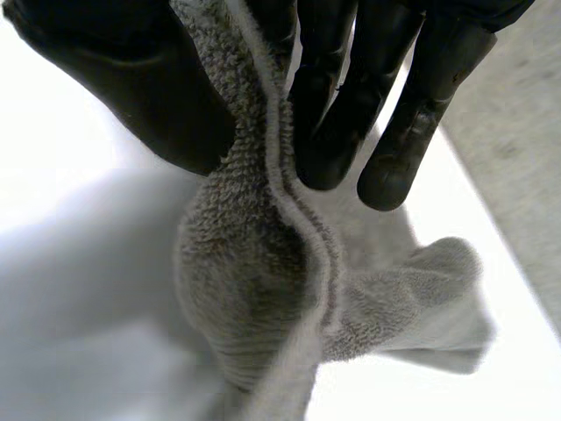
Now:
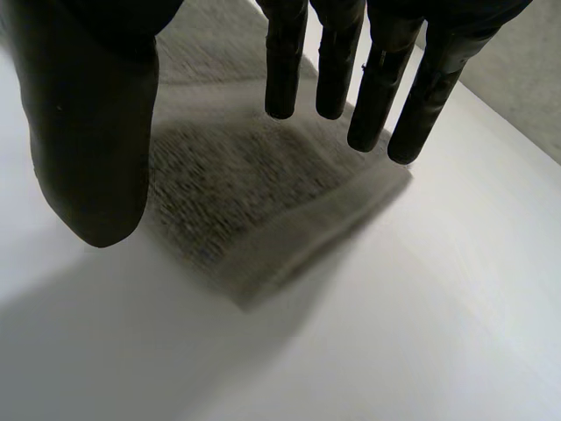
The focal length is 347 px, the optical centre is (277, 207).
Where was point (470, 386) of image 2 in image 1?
out of view
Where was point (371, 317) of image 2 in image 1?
out of view
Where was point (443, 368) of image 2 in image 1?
out of view
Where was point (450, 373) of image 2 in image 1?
out of view
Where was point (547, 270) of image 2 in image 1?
out of view
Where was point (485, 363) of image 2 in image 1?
out of view
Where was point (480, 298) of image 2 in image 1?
out of view
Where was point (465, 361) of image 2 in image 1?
out of view
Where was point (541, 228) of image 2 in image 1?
out of view
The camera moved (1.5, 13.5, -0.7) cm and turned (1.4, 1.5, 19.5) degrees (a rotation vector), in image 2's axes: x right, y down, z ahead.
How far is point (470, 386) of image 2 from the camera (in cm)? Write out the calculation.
Same point in image 1: out of view, so can't triangulate
Estimated depth: about 16.0 cm
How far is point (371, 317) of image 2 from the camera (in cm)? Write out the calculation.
Same point in image 1: out of view, so can't triangulate
Estimated depth: about 15.5 cm
